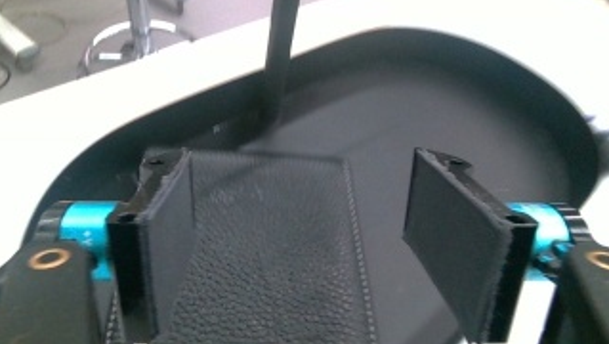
Prompt: Locate a black oval tray with one point.
Response: (472, 102)

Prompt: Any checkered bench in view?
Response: No.

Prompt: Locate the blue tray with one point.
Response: I don't see any blue tray in this image.

Prompt: Which has the larger depth value, the surface at (21, 73) or the surface at (373, 339)? Use a full sentence.
Response: Of the surface at (21, 73) and the surface at (373, 339), the camera is farther from the surface at (21, 73).

Prompt: Find a black leather wallet and give the pixel.
Response: (272, 274)

